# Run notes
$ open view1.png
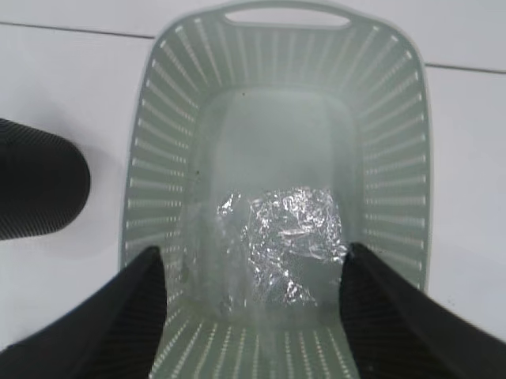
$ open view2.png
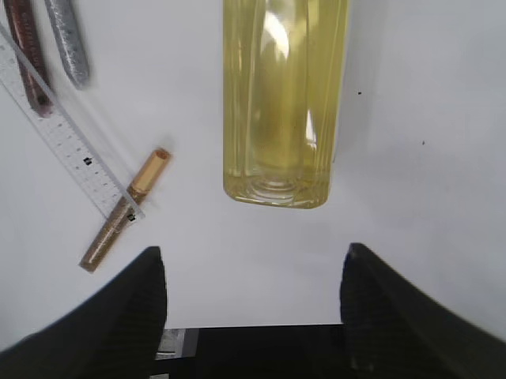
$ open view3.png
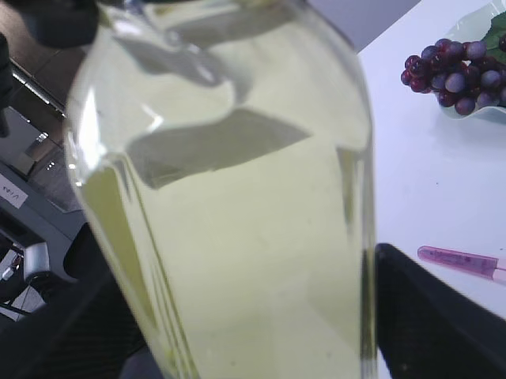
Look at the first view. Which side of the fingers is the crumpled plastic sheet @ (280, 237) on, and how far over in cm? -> Right by 2.4 cm
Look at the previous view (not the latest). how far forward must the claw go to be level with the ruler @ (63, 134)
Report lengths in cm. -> About 15.9 cm
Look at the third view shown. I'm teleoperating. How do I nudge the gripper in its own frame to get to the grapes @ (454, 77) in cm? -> Right by 20.1 cm, then up by 0.3 cm, then forward by 27.6 cm
